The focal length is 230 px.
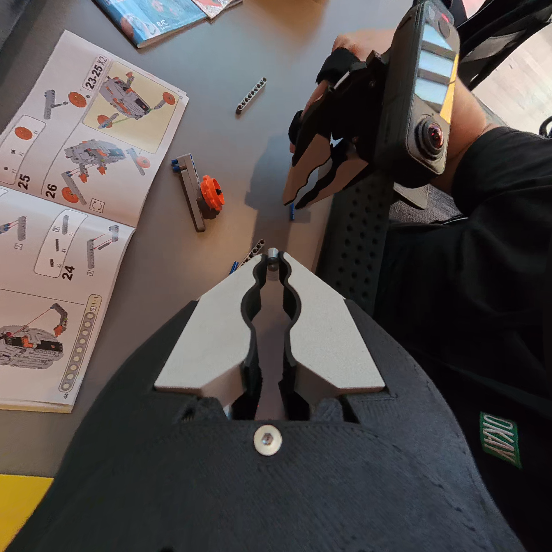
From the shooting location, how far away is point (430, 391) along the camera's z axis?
0.063 meters

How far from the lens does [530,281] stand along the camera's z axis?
0.241m

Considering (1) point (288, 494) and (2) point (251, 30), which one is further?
(2) point (251, 30)

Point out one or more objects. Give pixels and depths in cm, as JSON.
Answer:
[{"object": "small grey bush", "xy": [271, 258], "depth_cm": 14.0}]

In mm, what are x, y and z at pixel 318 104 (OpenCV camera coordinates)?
(36, -145, 199)

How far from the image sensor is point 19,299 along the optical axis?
0.201 meters

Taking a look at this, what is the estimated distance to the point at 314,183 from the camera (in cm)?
34.7

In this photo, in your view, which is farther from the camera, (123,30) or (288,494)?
(123,30)

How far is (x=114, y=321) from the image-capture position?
23.5 centimetres

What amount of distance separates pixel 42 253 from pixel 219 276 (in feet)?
0.517

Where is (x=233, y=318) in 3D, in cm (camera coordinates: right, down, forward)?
(-1.6, 1.6, 8.6)

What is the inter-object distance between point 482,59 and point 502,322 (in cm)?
125.6

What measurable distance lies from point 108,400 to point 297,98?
432 mm

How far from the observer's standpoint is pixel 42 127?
0.225 meters

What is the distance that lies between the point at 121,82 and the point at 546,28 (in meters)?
4.976

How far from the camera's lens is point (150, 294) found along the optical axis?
250 mm

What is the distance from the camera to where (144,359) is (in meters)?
0.072

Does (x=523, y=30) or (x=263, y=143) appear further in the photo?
(x=523, y=30)
